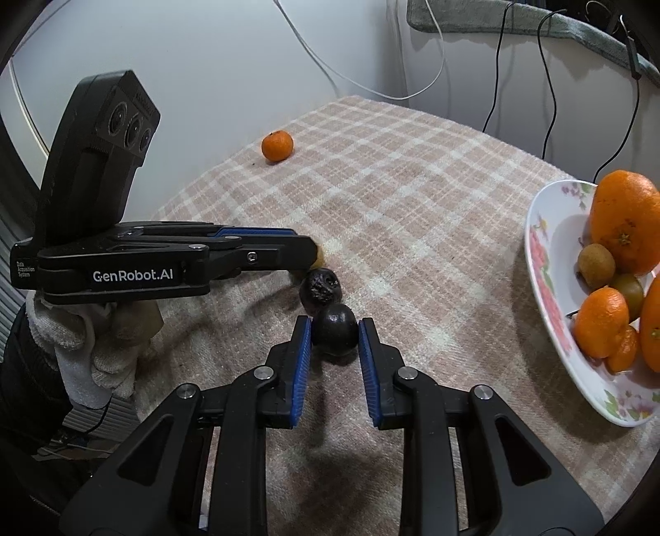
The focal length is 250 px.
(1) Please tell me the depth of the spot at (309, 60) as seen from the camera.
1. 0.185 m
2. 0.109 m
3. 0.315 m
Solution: 3.
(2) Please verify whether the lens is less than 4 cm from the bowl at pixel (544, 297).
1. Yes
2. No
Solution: 2.
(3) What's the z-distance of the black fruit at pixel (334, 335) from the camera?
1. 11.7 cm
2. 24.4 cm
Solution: 1.
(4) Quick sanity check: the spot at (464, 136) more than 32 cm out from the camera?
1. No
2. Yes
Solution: 1.
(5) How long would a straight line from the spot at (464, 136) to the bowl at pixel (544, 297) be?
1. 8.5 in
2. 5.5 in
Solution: 1.
